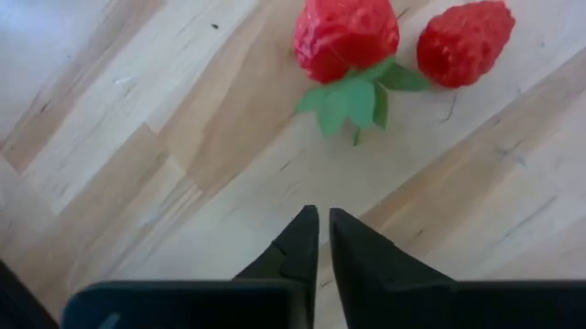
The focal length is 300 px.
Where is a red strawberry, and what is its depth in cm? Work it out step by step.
Pixel: (464, 37)
Opposite edges: (434, 18), (495, 59)
Apparent span = sqrt((495 - 434)^2 + (59 - 18)^2) = 73 px
True span ≈ 2.2 cm
Depth = focal length * true span / apparent span = 300 * 2.2 / 73 = 9.0 cm
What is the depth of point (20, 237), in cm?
14.8
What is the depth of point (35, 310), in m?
0.150
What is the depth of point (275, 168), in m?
0.118
